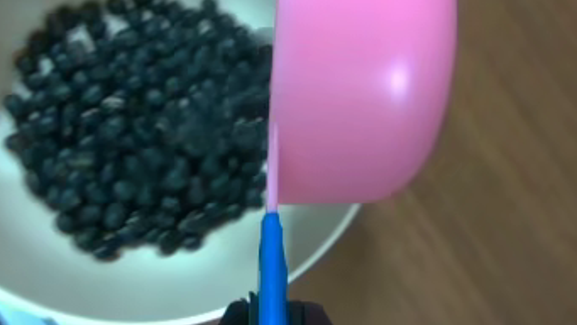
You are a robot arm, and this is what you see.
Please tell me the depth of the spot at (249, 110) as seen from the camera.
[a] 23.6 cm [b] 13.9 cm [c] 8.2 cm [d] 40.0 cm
a
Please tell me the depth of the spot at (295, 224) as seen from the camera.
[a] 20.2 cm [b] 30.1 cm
a
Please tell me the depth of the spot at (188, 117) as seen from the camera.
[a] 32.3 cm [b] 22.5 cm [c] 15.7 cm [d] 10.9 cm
b
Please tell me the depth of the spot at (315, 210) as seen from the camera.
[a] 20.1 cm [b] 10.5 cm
a
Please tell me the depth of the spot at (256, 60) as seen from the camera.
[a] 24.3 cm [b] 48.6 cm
a
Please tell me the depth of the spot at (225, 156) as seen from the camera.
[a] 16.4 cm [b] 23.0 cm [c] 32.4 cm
b
